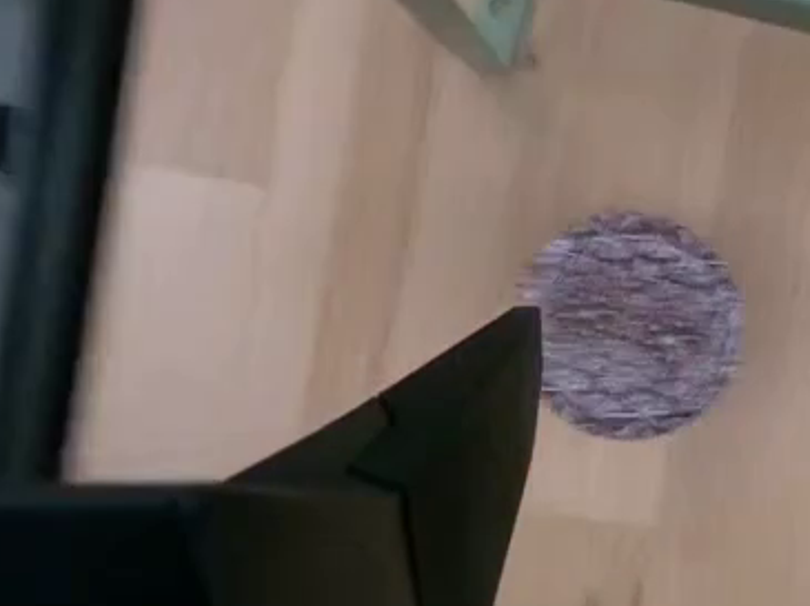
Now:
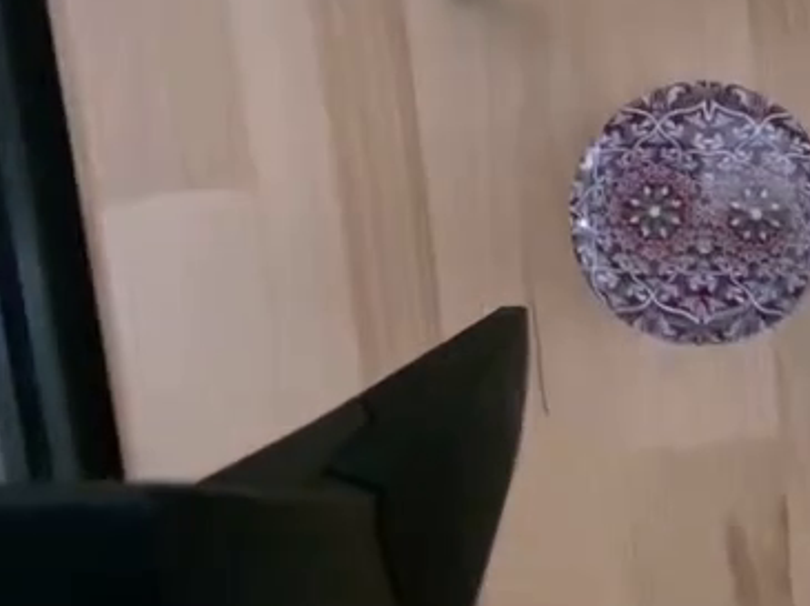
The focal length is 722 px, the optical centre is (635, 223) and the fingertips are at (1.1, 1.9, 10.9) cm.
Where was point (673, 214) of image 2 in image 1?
[599, 321]
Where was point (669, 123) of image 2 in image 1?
[617, 243]
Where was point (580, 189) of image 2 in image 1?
[527, 276]
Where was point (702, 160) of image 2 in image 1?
[636, 282]
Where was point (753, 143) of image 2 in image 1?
[683, 279]
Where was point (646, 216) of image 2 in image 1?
[576, 315]
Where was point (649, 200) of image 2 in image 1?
[582, 303]
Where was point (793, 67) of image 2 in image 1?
[747, 216]
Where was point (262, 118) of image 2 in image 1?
[292, 133]
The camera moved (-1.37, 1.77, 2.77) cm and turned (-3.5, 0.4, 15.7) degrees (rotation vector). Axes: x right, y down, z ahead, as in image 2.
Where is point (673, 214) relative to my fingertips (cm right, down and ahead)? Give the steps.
Match in image 1: (599, 321)
Lens distortion: small
Without the rotation = (599, 321) rotated by (3.5, -0.4, -15.7) degrees = (616, 284)
Shift in y = 284 − 214 = 70 px
Pixels from centre = 284 − 223 = 61 px
Depth = (focal length × move down − pixels from centre × move ahead) ÷ shift = (722 × 1.77 − 61 × 2.77) ÷ 70 = (1277.94 − 168.97) ÷ 70 = 1108.97 ÷ 70 = 15.8 cm
Right of the camera = (x − centre x) × depth ÷ focal length = (673 − 635) × 15.8 ÷ 722 = 0.8 cm
Down from the camera = (y − centre y) × depth ÷ focal length = (214 − 223) × 15.8 ÷ 722 = -0.2 cm
Offset = (right, down, depth) − fingertips = (0.8, -0.2, 15.8) − (1.1, 1.9, 10.9) = (-0.3, -2.1, 4.9) cm
Between the fingers? no
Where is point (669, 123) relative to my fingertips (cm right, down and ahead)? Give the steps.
Match in image 1: (617, 243)
Lens distortion: small
Without the rotation = (617, 243) rotated by (3.5, -0.4, -15.7) degrees = (612, 204)
Shift in y = 204 − 123 = 81 px
Pixels from centre = 204 − 223 = -19 px
Depth = (focal length × move down − pixels from centre × move ahead) ÷ shift = (722 × 1.77 − (-19) × 2.77) ÷ 81 = (1277.94 − (-52.63)) ÷ 81 = 1330.57 ÷ 81 = 16.4 cm
Right of the camera = (x − centre x) × depth ÷ focal length = (669 − 635) × 16.4 ÷ 722 = 0.8 cm
Down from the camera = (y − centre y) × depth ÷ focal length = (123 − 223) × 16.4 ÷ 722 = -2.3 cm
Offset = (right, down, depth) − fingertips = (0.8, -2.3, 16.4) − (1.1, 1.9, 10.9) = (-0.3, -4.2, 5.5) cm
Between the fingers? no
